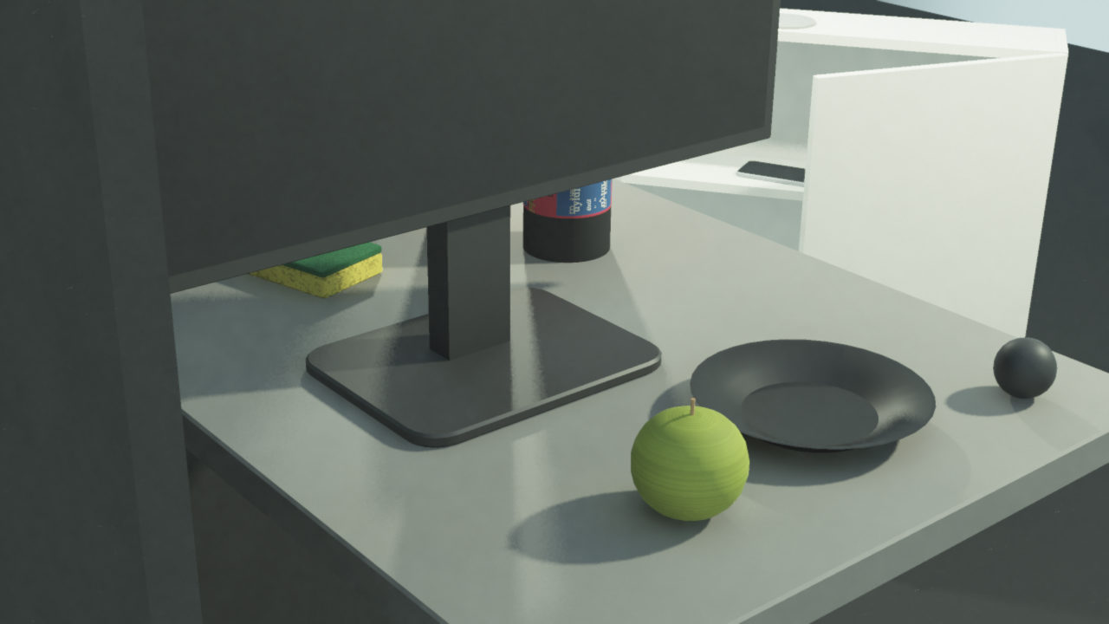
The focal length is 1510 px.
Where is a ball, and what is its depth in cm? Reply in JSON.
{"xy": [1025, 367], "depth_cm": 103.5}
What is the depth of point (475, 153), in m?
1.02
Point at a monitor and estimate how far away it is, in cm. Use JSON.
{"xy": [443, 155], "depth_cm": 100.5}
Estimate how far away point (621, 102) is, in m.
1.09
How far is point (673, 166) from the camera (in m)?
2.66
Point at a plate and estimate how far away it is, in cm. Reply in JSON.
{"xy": [813, 394], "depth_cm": 105.2}
